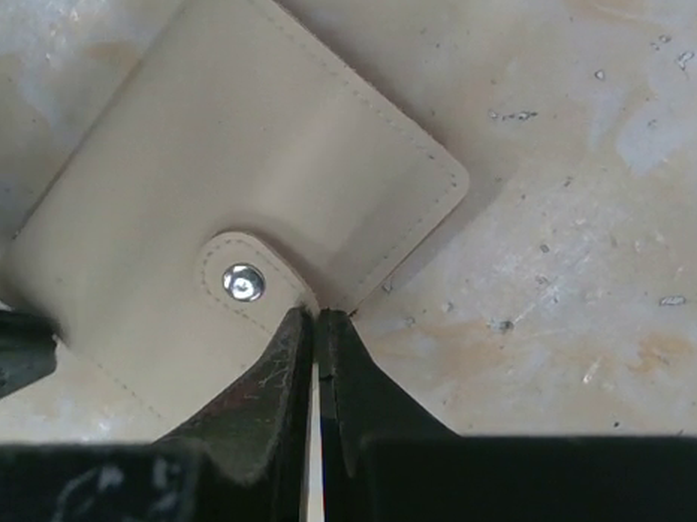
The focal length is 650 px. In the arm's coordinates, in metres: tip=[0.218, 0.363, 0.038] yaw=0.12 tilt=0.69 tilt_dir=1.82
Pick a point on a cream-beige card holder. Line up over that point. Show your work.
Cream-beige card holder: pixel (252, 189)
Where the gripper would land: (332, 293)
Gap right in the image ≈ -0.017 m
Gap up in the image ≈ 0.029 m
Image right, in the arm's axes = (cos(yaw), sin(yaw)) = (cos(0.12), sin(0.12)) = (0.993, 0.120)
Image up, in the arm's axes = (-sin(yaw), cos(yaw)) = (-0.120, 0.993)
Move = gap right × image right + gap up × image up = -0.017 × (0.993, 0.120) + 0.029 × (-0.120, 0.993) = (-0.020, 0.027) m
Target = tip + move = (0.218, 0.363) + (-0.020, 0.027) = (0.198, 0.390) m
Length of the move = √((-0.020)² + 0.027²) = 0.034 m
Lined up to begin with (within 0.02 m)? 0.034 ≥ 0.02, so no
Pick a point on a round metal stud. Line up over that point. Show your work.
Round metal stud: pixel (243, 278)
Where the gripper would land: (332, 293)
Gap right in the image ≈ -0.019 m
Gap up in the image ≈ 0.008 m
Image right, in the arm's axes = (cos(yaw), sin(yaw)) = (cos(0.12), sin(0.12)) = (0.993, 0.120)
Image up, in the arm's axes = (-sin(yaw), cos(yaw)) = (-0.120, 0.993)
Move = gap right × image right + gap up × image up = -0.019 × (0.993, 0.120) + 0.008 × (-0.120, 0.993) = (-0.020, 0.006) m
Target = tip + move = (0.218, 0.363) + (-0.020, 0.006) = (0.198, 0.369) m
Length of the move = √((-0.020)² + 0.006²) = 0.021 m
Lined up to begin with (within 0.02 m)? 0.021 ≥ 0.02, so no
